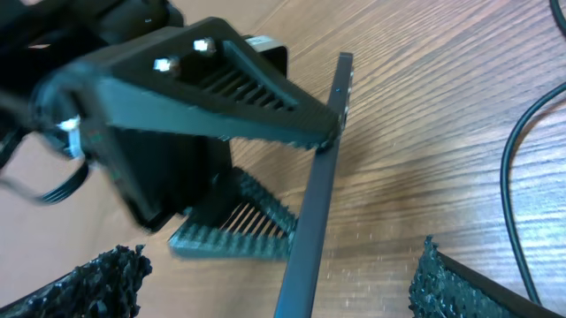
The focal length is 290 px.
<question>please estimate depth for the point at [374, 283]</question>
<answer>24.1 centimetres</answer>
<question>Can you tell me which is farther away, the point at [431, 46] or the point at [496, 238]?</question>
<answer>The point at [431, 46]</answer>
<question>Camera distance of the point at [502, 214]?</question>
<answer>19.8 centimetres</answer>
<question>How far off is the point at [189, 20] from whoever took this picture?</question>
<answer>56.6 centimetres</answer>
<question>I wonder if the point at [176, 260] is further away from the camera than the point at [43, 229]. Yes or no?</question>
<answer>No</answer>
